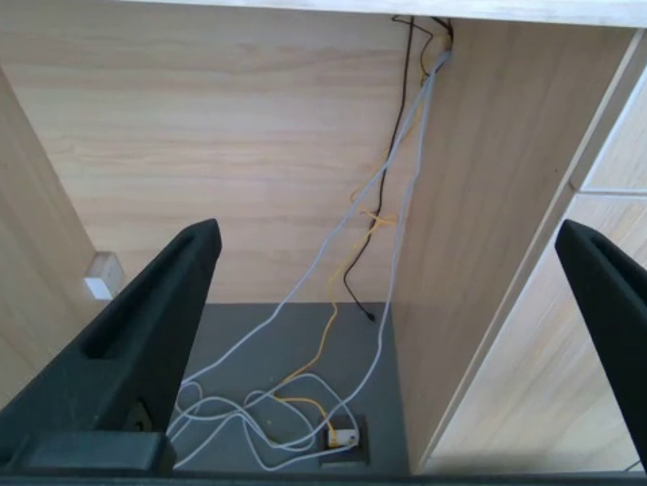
distance camera to pixel 30,158 (centimetres) = 89.0
est. distance pixel 194,134 to pixel 302,99 (centimetres) = 22.2
distance camera to pixel 545,118 (centimetres) = 40.2
pixel 212,139 / pixel 545,118 distance (centimetres) = 65.7
pixel 636,170 range from camera (centimetres) = 33.2
closest to lens, pixel 305,227 or pixel 194,134 = pixel 194,134
distance from pixel 305,227 to pixel 30,158 (centimetres) = 53.8
pixel 302,99 depth from viewpoint (centimetres) = 84.1
